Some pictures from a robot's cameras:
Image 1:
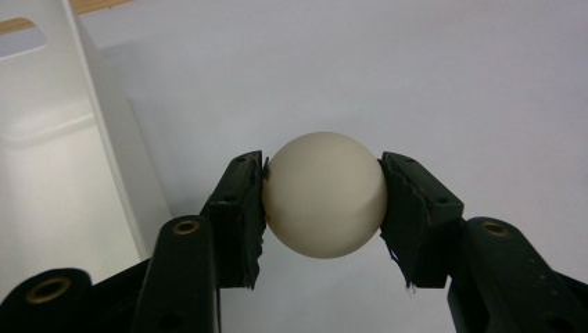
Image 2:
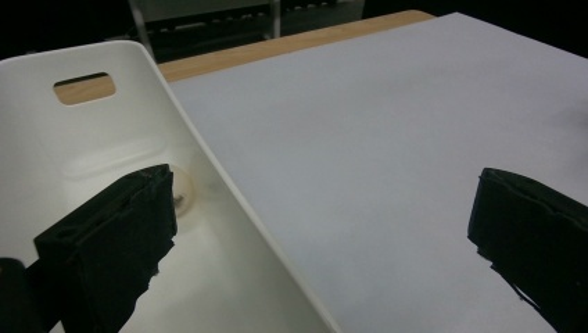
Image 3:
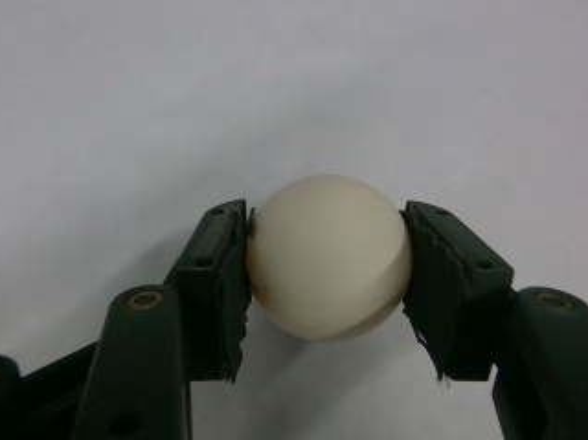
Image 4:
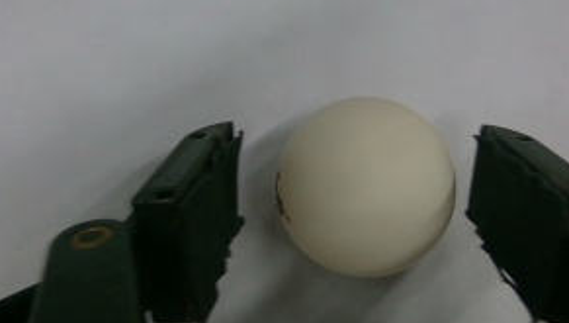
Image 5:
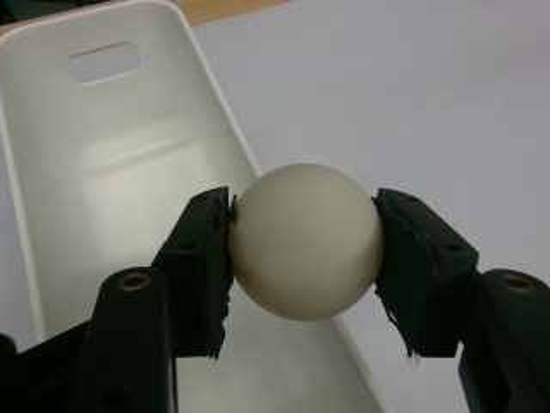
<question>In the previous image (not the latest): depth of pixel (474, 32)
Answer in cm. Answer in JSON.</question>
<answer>{"answer_cm": 13.1}</answer>
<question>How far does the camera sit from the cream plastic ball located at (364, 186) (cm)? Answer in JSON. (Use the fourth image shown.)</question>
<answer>{"answer_cm": 8.4}</answer>
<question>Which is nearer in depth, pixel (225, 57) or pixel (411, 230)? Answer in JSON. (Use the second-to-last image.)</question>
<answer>{"answer": "pixel (411, 230)"}</answer>
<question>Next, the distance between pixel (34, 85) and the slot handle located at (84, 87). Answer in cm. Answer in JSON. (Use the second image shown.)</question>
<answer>{"answer_cm": 18.0}</answer>
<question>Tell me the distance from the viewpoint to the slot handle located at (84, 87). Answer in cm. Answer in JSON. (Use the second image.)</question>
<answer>{"answer_cm": 37.6}</answer>
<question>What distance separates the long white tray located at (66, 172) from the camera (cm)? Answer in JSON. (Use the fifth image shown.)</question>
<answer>{"answer_cm": 24.2}</answer>
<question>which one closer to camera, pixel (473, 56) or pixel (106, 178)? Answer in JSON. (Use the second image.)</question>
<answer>{"answer": "pixel (106, 178)"}</answer>
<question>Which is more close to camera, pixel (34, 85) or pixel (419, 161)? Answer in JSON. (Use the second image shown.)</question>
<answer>{"answer": "pixel (34, 85)"}</answer>
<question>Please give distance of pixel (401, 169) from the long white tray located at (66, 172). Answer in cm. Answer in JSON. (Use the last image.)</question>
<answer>{"answer_cm": 23.1}</answer>
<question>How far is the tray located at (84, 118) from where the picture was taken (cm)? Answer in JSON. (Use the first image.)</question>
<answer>{"answer_cm": 23.2}</answer>
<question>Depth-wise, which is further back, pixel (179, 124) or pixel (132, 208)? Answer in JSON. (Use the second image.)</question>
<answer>{"answer": "pixel (179, 124)"}</answer>
